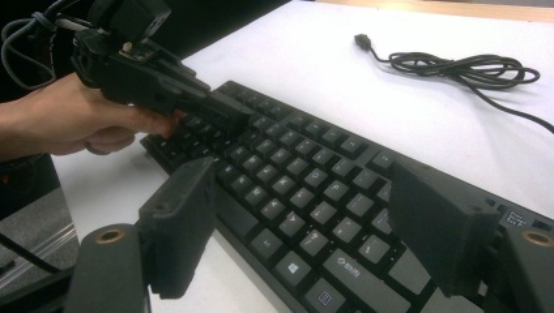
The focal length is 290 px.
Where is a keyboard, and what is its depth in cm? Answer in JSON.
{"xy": [302, 172], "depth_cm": 21.1}
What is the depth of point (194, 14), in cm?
52.6
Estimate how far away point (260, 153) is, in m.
0.236
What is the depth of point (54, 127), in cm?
23.5
